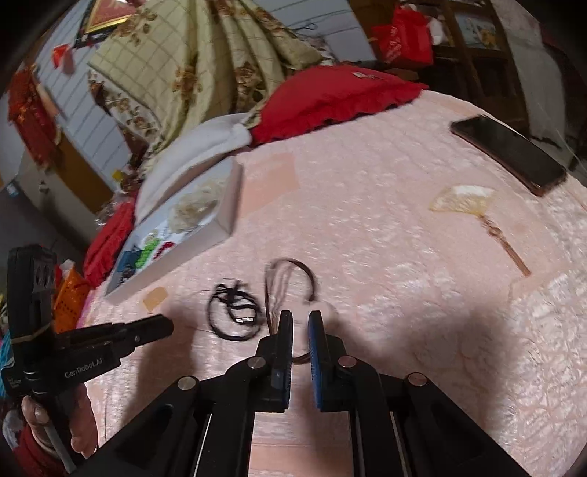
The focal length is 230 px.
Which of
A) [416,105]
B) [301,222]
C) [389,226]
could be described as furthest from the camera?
[416,105]

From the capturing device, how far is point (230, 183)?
32.0 cm

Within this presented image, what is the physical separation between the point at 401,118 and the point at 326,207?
0.735 feet

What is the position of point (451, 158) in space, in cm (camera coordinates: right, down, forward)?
(16.7, -10.9, 18.1)

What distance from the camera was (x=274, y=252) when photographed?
0.215 meters

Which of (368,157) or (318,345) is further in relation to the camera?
(368,157)

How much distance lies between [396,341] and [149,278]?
343 mm

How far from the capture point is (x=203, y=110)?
71.7 cm

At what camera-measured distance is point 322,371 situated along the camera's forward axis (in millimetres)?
75

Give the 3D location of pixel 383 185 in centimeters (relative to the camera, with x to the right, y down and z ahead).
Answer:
(8.7, -7.5, 20.4)

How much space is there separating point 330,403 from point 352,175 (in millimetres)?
228

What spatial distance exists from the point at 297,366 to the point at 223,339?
0.076 metres

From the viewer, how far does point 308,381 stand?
0.129 metres

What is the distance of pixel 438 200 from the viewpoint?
0.162 m

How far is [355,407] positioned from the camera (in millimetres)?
58

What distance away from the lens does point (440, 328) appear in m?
0.110

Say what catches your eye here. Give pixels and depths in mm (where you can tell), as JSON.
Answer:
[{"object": "phone", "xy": [510, 154]}, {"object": "pale fan pendant", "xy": [462, 200], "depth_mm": 150}, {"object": "black cord necklace", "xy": [234, 315]}]

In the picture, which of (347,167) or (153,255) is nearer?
(347,167)
